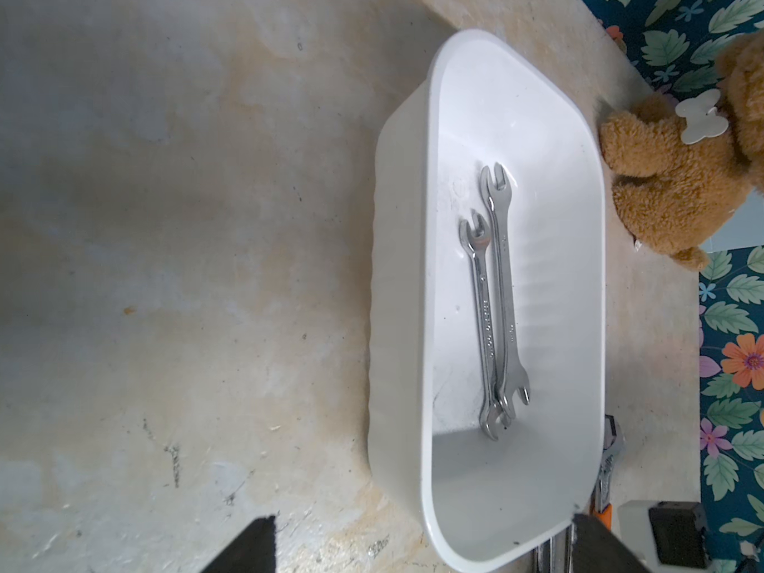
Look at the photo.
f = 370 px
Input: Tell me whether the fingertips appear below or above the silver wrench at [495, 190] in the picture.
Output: below
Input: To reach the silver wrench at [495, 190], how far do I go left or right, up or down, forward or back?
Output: right by 1.6 inches; up by 1.8 inches; forward by 8.5 inches
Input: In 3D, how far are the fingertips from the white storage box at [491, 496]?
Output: 5.8 inches
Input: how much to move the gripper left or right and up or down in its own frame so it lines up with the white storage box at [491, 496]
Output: right by 1.3 inches; down by 4.1 inches
